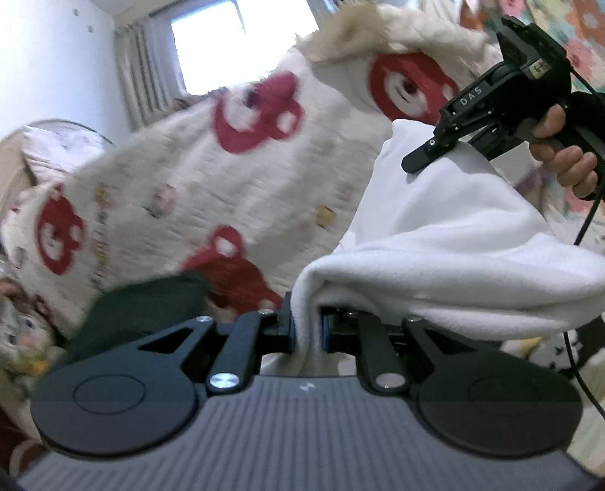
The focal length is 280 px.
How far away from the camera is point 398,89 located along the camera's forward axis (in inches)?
20.91

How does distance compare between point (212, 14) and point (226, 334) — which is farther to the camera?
point (212, 14)

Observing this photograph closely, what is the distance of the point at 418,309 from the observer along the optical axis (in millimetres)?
108

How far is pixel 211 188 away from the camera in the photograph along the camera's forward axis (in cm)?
55.5

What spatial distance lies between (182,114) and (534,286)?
66.4 cm

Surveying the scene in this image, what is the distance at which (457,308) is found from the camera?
106 millimetres

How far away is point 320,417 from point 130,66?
116.93 inches

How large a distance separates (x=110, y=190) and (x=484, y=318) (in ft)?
2.339

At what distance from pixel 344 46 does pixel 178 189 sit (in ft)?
1.573

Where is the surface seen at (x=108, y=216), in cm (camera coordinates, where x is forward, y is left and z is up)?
(55.0, 46.7, 5.9)

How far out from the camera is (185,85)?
7.066 feet

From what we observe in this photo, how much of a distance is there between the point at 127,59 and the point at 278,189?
2615mm

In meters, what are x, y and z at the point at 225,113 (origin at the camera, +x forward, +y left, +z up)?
(0.552, 0.174, 0.278)

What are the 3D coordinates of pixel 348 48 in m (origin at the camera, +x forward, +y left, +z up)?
(0.513, -0.094, 0.424)

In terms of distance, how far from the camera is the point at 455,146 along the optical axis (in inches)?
7.25

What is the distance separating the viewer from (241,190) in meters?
0.563

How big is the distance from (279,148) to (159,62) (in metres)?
2.448

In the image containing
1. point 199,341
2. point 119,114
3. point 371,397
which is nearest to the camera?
point 371,397

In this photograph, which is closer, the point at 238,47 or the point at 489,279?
the point at 489,279

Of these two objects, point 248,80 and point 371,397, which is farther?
point 248,80

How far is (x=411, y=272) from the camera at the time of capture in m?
0.105

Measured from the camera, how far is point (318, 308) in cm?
11.4

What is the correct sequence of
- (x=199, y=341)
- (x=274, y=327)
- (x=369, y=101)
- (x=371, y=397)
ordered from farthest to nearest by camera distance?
(x=369, y=101) > (x=274, y=327) > (x=199, y=341) > (x=371, y=397)
